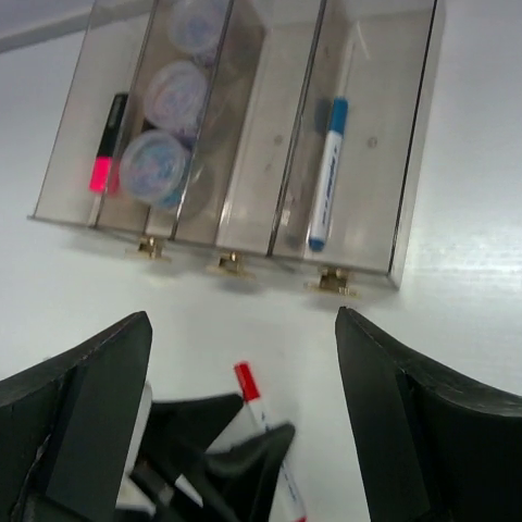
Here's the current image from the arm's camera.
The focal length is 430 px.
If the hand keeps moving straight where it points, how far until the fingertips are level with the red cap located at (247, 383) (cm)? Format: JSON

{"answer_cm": 6}

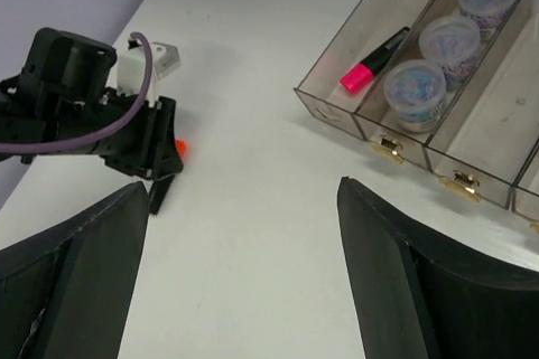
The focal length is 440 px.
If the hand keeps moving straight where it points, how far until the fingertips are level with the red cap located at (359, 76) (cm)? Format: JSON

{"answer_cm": 31}

